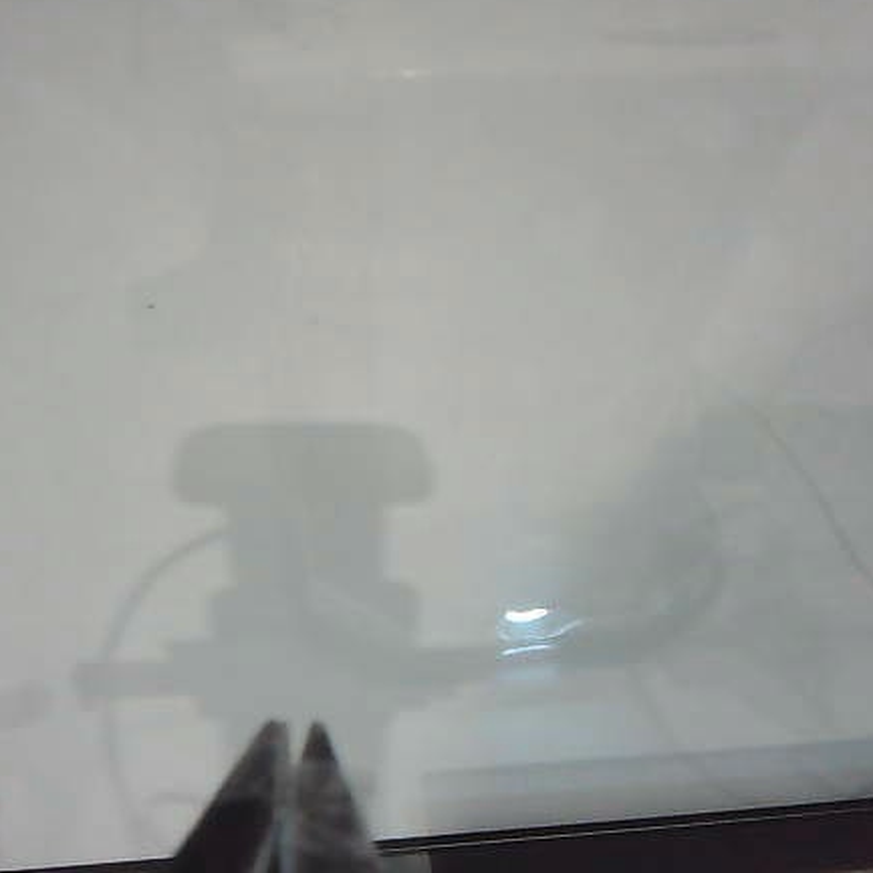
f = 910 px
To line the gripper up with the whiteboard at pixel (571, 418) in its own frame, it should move 6.8 cm to the right and 7.3 cm down.
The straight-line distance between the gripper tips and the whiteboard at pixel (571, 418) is 21.6 cm.
